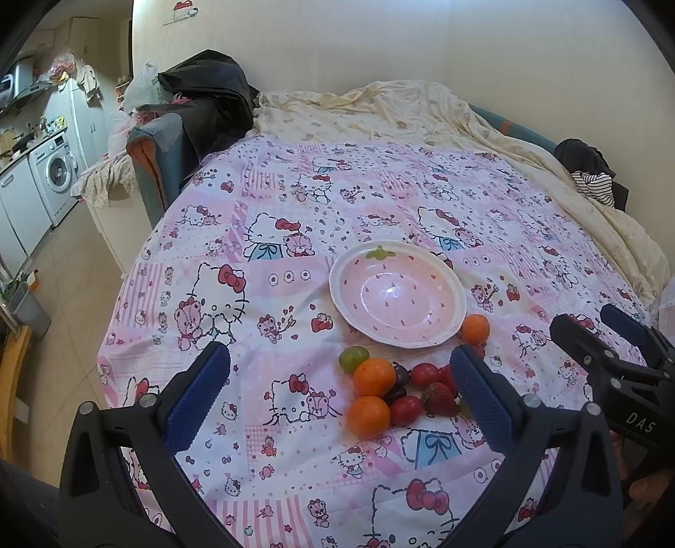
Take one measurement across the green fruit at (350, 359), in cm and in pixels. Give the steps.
Physical size ≈ 3.3 cm
Edges: (341, 368), (363, 347)
Size in pixels = √((363 - 341)² + (368 - 347)²) = 30 px
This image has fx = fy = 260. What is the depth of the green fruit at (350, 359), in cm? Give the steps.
Distance from the camera = focal length · physical size / size in pixels = 260 · 3.3 / 30 = 28.6 cm
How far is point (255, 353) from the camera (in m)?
0.26
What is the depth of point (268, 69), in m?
1.14
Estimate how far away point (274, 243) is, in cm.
38.8
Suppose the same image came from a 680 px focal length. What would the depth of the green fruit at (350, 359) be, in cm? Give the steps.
Distance from the camera = focal length · physical size / size in pixels = 680 · 3.3 / 30 = 74.8 cm
